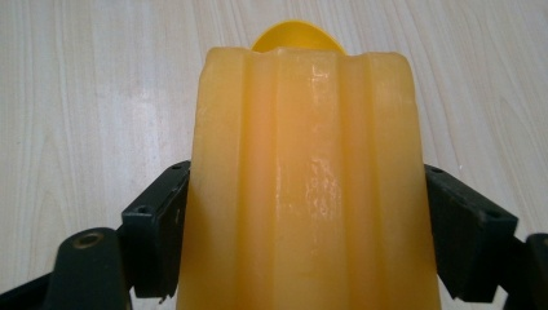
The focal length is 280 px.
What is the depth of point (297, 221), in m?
0.073
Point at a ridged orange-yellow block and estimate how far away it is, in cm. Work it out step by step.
Pixel: (309, 238)
Edges: (191, 178), (424, 178)
Size in pixels = 424 − 191 = 233 px
Physical size ≈ 6.5 cm
Distance = focal length × physical size / size in pixels = 280 × 6.5 / 233 = 7.8 cm
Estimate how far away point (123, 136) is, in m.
0.209
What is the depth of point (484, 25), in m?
0.242
